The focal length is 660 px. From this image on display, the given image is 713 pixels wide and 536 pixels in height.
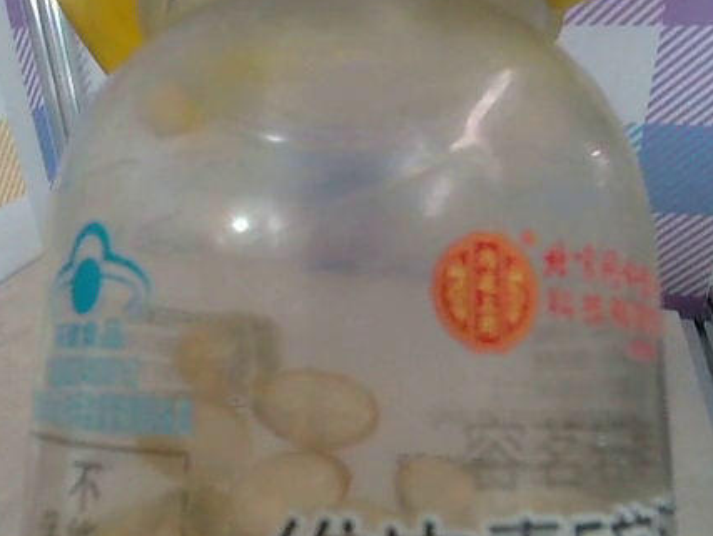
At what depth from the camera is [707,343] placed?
2.011 feet

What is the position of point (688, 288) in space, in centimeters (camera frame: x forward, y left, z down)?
(68.9, -34.5, 2.1)

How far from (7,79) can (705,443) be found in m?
0.761

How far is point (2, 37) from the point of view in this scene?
71.1 centimetres

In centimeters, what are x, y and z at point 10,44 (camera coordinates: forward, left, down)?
(72.2, 38.6, -25.0)

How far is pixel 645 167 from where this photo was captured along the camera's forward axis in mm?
652

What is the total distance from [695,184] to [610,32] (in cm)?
16.9

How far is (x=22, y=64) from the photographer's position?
2.428 ft

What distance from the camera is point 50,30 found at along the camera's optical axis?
74.2 cm

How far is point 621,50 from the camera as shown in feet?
2.020

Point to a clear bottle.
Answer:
(361,304)

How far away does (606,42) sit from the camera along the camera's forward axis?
61.6 centimetres

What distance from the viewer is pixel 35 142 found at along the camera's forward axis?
0.766m
